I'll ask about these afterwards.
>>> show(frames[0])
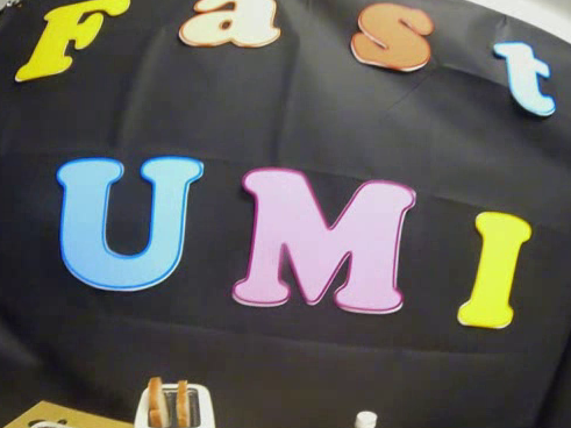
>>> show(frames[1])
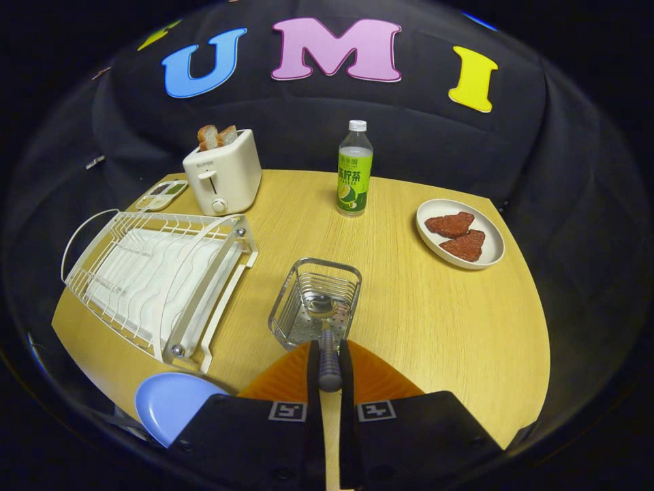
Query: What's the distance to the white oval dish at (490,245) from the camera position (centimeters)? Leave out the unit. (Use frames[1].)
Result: 36.4
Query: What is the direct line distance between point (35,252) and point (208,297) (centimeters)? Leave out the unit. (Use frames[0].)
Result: 41.8
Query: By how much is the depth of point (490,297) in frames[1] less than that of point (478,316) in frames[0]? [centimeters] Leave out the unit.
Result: 46.4
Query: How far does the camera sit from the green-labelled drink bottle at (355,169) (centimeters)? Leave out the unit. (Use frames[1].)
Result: 36.4
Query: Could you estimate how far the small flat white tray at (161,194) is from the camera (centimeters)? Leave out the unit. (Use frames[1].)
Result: 51.1
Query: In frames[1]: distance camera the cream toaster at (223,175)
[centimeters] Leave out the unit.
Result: 36.9
